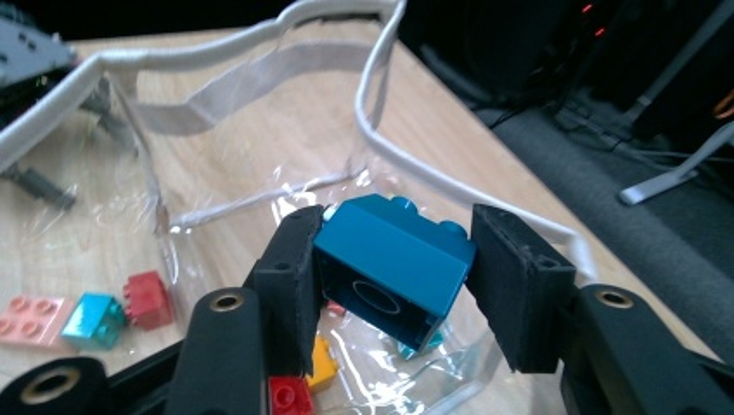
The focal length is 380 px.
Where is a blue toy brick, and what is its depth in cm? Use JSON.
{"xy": [96, 324], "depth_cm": 24.7}
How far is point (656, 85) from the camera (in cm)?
181.3
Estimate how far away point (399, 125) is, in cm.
48.8
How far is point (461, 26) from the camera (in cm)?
159.7
